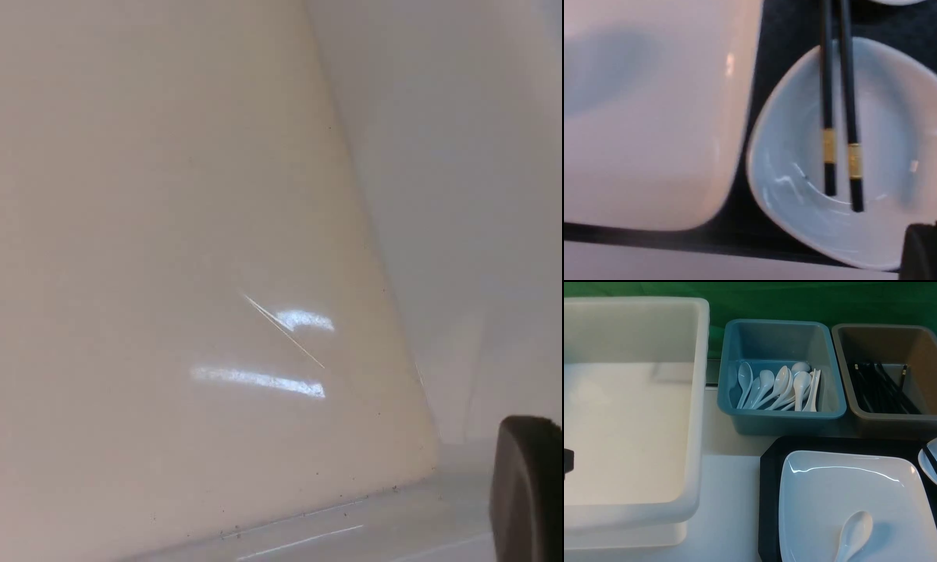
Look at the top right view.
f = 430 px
In the actual world, the chopsticks seen at (849, 83) is how far from the plate seen at (627, 107)? In millimetres, please. Format: JSON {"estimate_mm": 137}
I need the actual distance from the surface at (855, 93) to the surface at (848, 141), not the on-screen one. In millimetres, please. Format: JSON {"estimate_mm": 30}
In the actual world, the surface at (692, 182) is how far from the surface at (894, 110)? In millimetres, please. Format: JSON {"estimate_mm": 137}
camera to the chopsticks seen at (849, 83) distance pls
In millimetres, please. Format: JSON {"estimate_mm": 257}
What's the z-distance of the plate seen at (627, 107) from the camera? In millimetres, please. Format: JSON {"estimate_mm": 276}
What's the distance from my viewpoint to the surface at (583, 72)? In millimetres, please. Format: JSON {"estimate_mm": 273}
